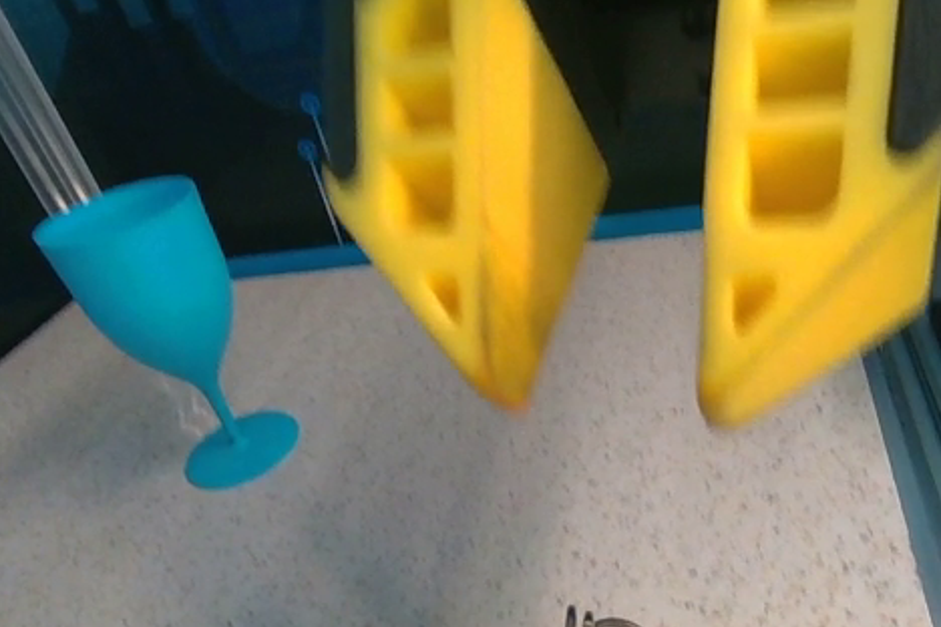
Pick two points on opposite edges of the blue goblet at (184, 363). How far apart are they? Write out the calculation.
Actual size ≈ 18.4 cm
Edges: (105, 192), (240, 483)
Size in the image = √((240 - 105)² + (483 - 192)²) = 321 px
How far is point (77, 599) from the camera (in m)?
0.42
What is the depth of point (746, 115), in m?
0.09
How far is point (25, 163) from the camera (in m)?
0.72
